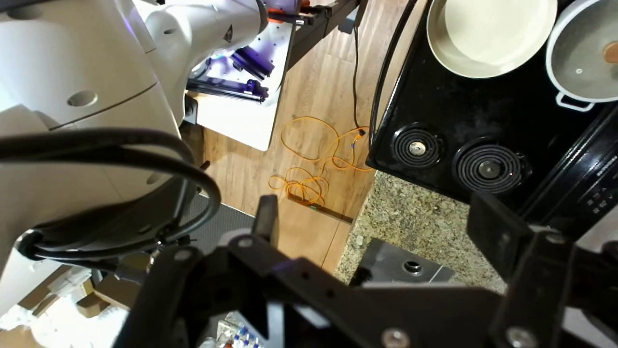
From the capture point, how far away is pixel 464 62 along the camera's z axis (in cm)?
101.7

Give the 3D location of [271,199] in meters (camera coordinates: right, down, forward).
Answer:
(-0.017, 0.010, 0.148)

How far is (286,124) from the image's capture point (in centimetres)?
287.1

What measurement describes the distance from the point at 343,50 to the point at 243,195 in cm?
177.6

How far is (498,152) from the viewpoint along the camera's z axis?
1145mm

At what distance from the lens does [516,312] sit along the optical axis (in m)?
0.08

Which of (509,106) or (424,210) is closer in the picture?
(509,106)

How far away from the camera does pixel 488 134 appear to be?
1132mm

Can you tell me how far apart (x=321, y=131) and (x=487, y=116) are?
5.812ft

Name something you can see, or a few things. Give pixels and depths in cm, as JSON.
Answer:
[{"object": "granite counter", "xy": [410, 207], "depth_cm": 158.6}, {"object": "stove", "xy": [449, 111], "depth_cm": 114.2}]

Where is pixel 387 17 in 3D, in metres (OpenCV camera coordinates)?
(0.477, -0.979, 2.209)

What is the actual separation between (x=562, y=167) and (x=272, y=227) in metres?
1.25

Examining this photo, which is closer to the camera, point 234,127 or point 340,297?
point 340,297

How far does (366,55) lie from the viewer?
7.796 feet

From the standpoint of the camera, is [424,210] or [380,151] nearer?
[380,151]

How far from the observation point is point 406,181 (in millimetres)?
1492

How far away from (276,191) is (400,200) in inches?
74.09

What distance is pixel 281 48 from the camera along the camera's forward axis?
3.156 ft
